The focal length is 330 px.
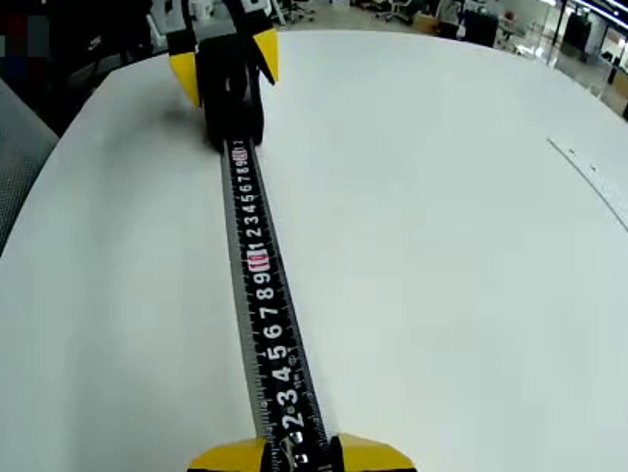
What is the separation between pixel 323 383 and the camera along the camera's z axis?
0.438 feet

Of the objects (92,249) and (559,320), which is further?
(92,249)

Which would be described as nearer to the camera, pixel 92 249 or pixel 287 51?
pixel 92 249

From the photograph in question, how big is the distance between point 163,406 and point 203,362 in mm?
29

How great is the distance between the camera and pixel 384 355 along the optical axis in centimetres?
14.3

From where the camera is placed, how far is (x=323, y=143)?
0.258m

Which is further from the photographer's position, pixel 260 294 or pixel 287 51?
pixel 287 51

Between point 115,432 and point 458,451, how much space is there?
16.0cm

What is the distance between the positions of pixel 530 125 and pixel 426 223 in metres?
0.287

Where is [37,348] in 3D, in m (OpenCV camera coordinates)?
(-0.165, 0.060, 0.133)

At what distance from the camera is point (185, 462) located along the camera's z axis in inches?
4.16

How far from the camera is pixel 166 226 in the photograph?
0.642 feet

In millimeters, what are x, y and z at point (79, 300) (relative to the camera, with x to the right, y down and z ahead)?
(-142, 34, 157)

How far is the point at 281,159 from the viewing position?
0.796 feet

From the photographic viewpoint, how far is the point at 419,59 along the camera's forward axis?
457mm

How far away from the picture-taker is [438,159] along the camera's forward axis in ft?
0.832

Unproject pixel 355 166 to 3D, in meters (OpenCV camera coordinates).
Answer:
(0.031, -0.052, 0.238)

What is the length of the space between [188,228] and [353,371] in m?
0.131

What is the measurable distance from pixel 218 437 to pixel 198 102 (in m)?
0.236

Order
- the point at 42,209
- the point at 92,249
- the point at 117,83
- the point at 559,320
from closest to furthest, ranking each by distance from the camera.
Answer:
1. the point at 559,320
2. the point at 92,249
3. the point at 42,209
4. the point at 117,83

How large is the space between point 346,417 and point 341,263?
0.083 metres

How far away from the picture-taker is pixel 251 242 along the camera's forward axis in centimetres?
17.3

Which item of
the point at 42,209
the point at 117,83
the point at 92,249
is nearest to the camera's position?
the point at 92,249
